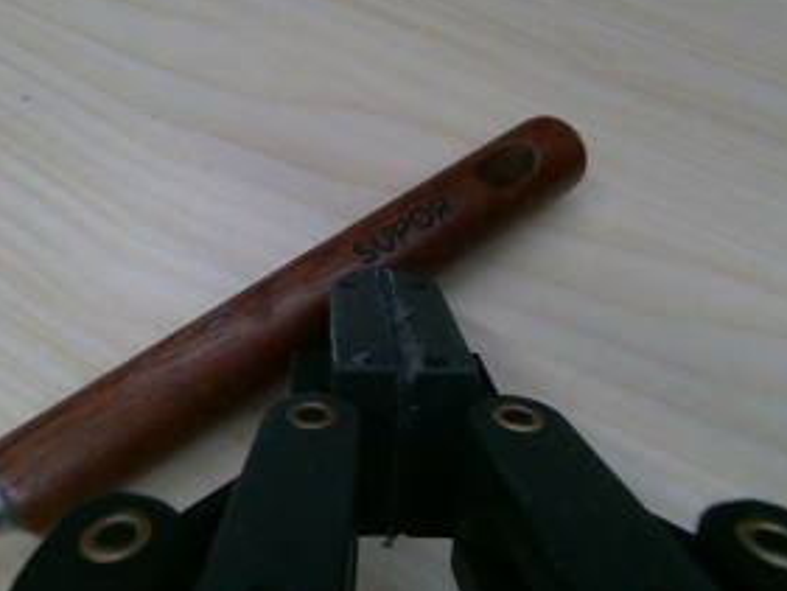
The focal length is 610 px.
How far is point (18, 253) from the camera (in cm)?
13.2
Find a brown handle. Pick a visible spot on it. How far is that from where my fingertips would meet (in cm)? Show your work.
Where the fingertips would meet: at (366, 307), depth ≈ 11.2 cm
Brown handle: at (287, 315), depth ≈ 9.3 cm
Ahead = object depth - fingertip depth = 9.3 - 11.2 = -1.9 cm
Right of the fingertips ≈ -1.4 cm
Down from the fingertips ≈ 0.0 cm
Total distance = √(ahead² + right² + down²) = √((-1.9)² + (-1.4)² + 0.0²) = 2.4 cm
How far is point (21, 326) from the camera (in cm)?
12.4
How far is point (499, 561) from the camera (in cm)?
6.5
